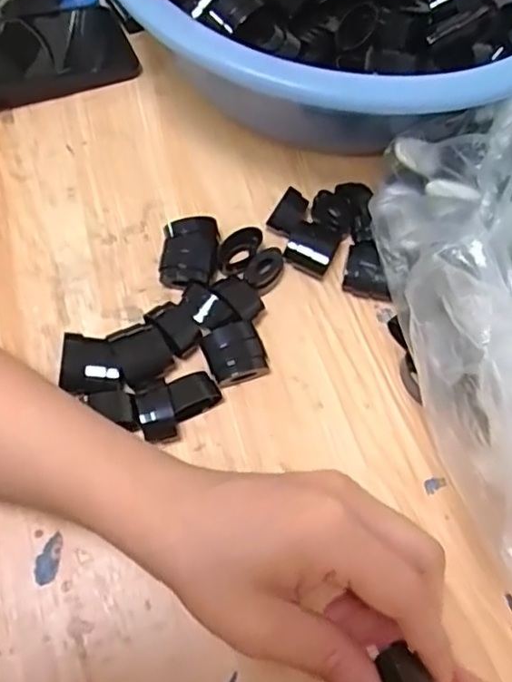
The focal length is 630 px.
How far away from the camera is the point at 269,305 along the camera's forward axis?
39.2cm

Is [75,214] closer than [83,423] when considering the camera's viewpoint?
No

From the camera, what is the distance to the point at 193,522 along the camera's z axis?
244 millimetres

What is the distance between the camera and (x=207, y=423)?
36.2cm

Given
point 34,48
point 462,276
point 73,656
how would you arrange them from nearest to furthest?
point 462,276, point 73,656, point 34,48

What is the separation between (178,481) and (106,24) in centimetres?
53.3

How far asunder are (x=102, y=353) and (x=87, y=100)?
8.55 inches

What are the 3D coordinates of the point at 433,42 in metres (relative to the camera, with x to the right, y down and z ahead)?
(0.108, -0.182, 0.367)

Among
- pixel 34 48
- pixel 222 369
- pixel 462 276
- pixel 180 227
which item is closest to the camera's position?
pixel 462 276

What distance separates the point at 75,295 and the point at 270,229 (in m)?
0.130

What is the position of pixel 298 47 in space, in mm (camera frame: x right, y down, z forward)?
(24, -165, 339)

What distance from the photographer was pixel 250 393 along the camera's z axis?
37.3 cm

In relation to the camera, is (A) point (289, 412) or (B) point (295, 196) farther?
(B) point (295, 196)

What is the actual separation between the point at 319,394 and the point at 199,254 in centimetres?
11.2

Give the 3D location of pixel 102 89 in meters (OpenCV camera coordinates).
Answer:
(-0.118, -0.192, 0.463)

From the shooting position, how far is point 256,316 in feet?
1.267

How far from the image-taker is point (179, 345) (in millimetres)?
369

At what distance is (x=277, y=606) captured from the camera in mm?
241

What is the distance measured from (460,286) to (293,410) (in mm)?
136

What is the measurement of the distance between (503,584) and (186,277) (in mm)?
236

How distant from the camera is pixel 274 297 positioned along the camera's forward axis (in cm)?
39.5

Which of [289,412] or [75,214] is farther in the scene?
[75,214]

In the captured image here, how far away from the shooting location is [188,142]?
45.5cm
